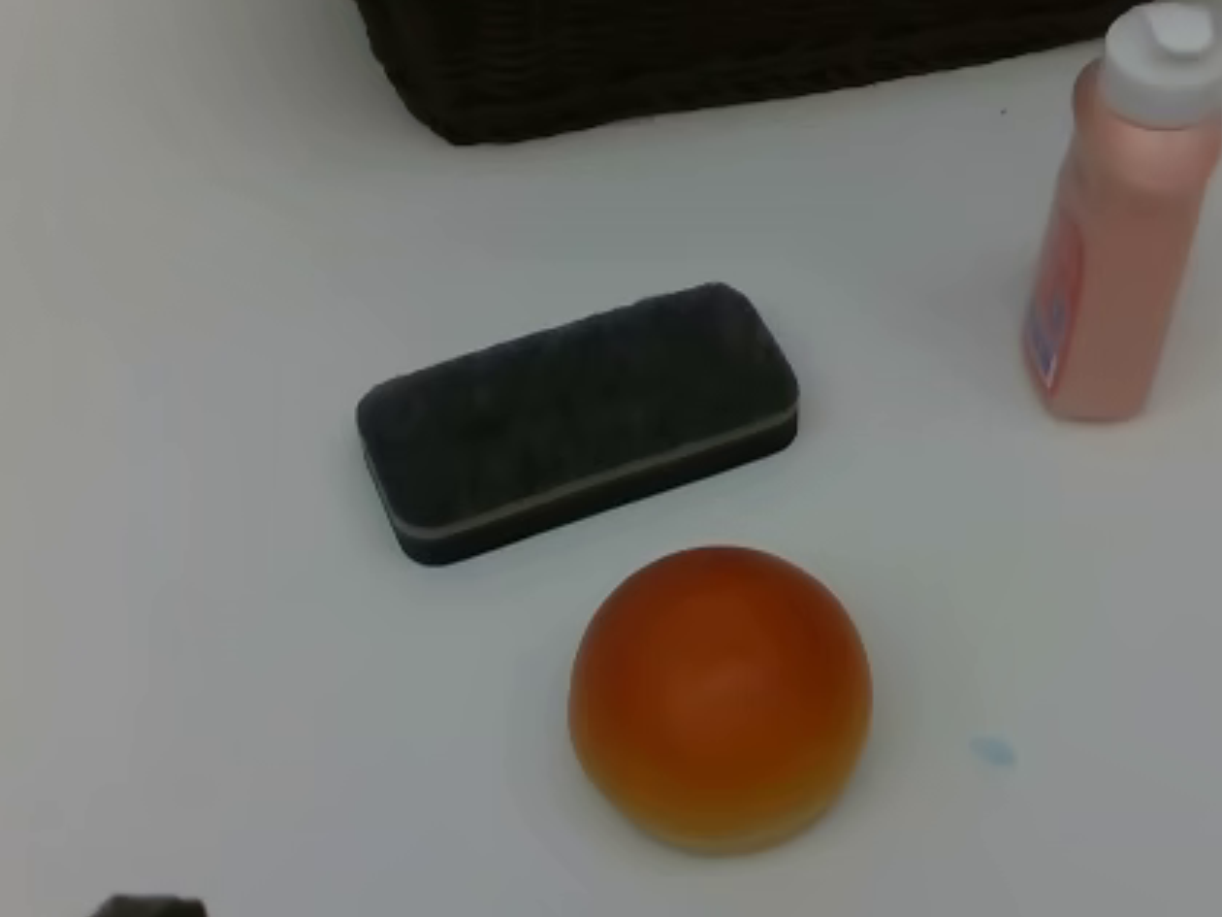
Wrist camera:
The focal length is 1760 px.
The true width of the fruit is 7 cm.
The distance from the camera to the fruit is 38 cm.
